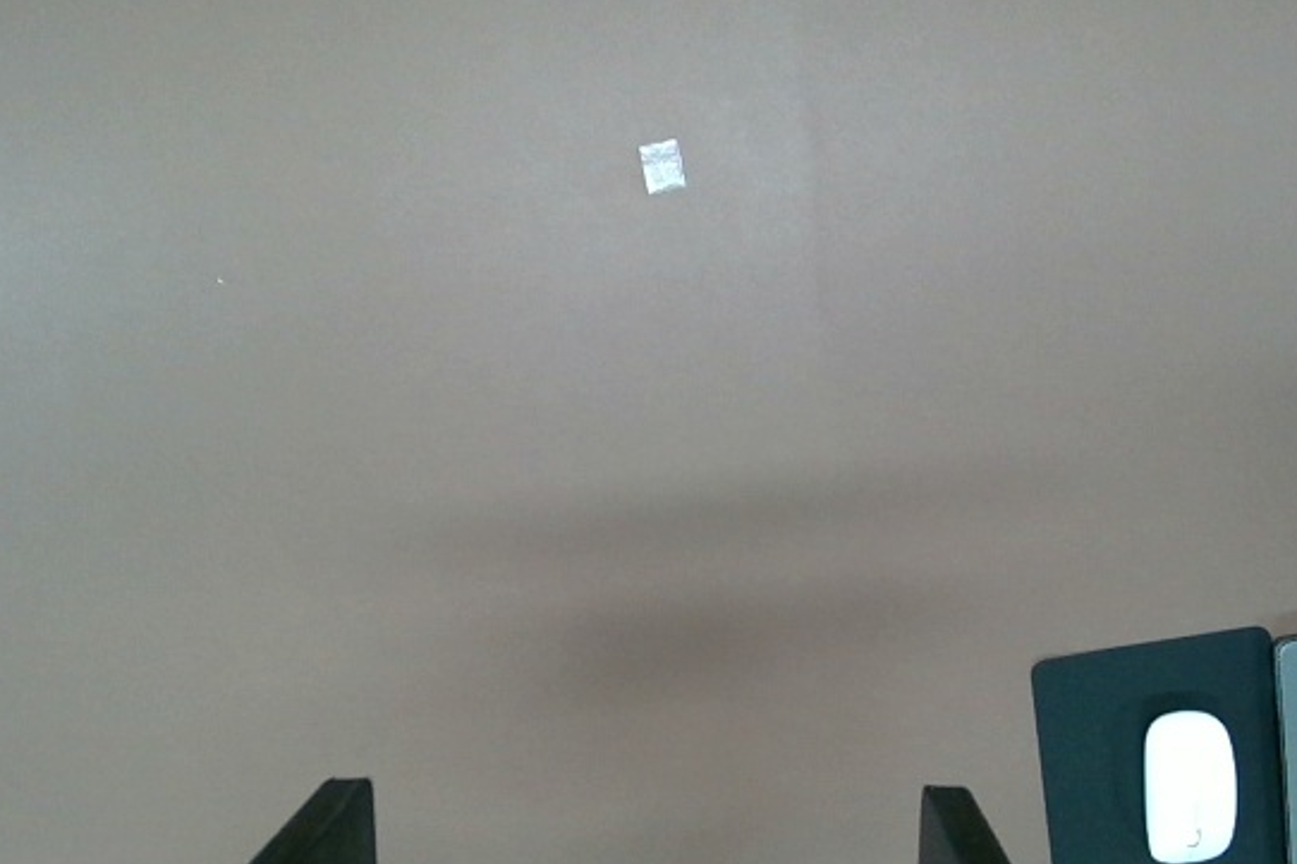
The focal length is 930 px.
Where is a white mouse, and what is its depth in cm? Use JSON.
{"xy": [1188, 750], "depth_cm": 62.2}
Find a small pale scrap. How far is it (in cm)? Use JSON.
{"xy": [661, 156], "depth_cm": 57.7}
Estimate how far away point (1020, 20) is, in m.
0.559
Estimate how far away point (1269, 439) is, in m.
0.600
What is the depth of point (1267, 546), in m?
0.612
